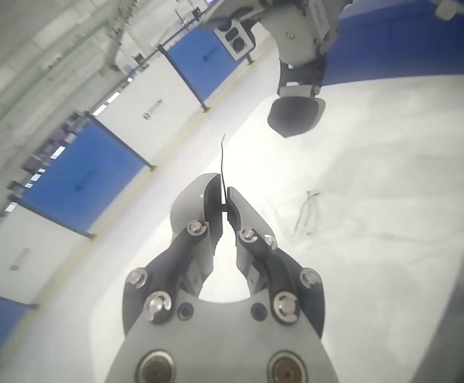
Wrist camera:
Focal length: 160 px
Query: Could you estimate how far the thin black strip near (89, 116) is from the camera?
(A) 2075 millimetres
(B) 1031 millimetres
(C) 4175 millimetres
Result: A
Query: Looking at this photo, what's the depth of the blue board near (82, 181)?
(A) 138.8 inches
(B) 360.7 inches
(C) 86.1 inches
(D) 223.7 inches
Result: C
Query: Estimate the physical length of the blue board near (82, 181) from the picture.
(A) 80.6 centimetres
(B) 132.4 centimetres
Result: B
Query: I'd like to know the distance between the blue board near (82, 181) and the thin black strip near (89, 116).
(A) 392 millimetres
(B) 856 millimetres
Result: B
